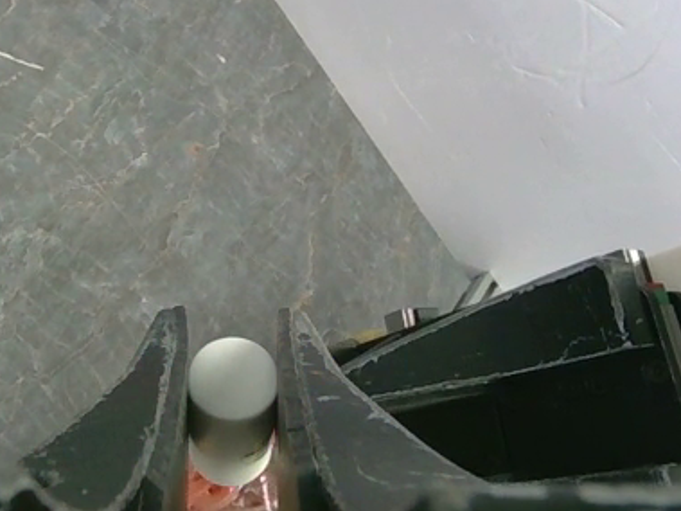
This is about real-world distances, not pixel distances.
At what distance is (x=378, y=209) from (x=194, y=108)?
230mm

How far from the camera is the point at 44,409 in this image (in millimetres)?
423

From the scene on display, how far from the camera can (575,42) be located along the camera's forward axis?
29.64 inches

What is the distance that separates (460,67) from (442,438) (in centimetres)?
65.1

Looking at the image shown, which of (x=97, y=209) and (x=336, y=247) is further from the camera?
(x=336, y=247)

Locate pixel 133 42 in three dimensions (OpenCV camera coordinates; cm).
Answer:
(-16.9, -17.3, 61.2)

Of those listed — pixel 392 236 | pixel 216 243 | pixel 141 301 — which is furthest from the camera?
pixel 392 236

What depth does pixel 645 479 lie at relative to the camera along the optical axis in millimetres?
179

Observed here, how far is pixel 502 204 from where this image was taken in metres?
0.846

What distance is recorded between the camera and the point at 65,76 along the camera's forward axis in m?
0.541

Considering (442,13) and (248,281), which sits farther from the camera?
(442,13)

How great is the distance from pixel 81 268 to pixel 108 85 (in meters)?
0.163

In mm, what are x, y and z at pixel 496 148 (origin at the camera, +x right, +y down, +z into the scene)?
(158, -111, 824)

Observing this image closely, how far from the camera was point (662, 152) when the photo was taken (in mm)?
765

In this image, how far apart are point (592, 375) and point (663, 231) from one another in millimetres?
657

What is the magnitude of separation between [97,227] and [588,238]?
1.711 ft

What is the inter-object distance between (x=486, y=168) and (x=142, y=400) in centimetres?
76.8

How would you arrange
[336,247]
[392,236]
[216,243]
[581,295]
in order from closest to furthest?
[581,295] → [216,243] → [336,247] → [392,236]

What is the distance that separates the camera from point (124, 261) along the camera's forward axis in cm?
51.1

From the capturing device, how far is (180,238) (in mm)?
559

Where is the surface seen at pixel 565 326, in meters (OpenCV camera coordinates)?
(0.050, 0.016, 0.185)

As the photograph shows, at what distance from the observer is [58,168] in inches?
19.70

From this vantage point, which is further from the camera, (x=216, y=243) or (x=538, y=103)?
(x=538, y=103)
